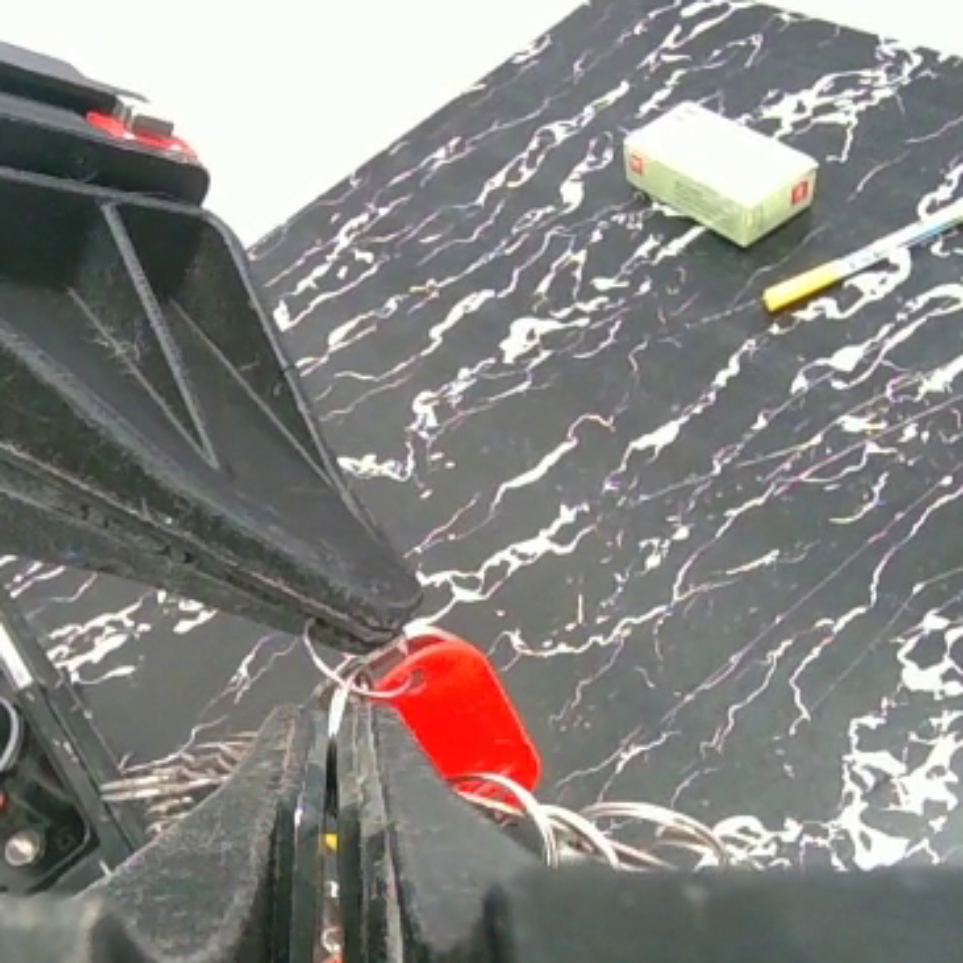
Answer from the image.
1. Because of the white box at (711, 167), which side of the frame is the safe lane, left or right?
left
2. If I add a logo on one half, which half makes it overlap the white box at (711, 167), left or right?
right
